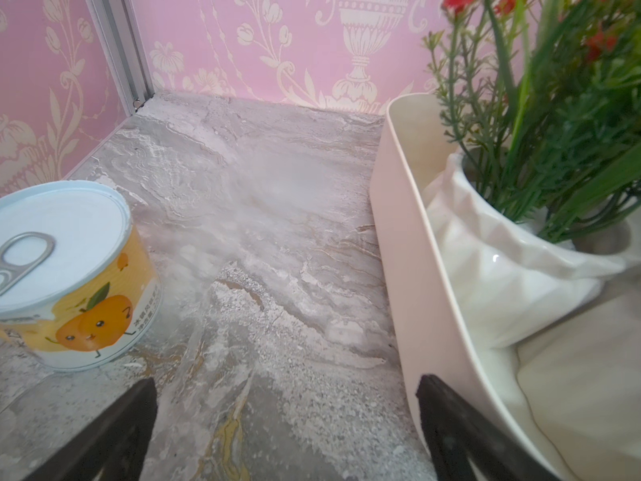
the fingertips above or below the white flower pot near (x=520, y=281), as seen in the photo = below
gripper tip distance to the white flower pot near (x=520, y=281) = 4 in
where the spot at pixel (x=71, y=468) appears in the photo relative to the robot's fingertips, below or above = below
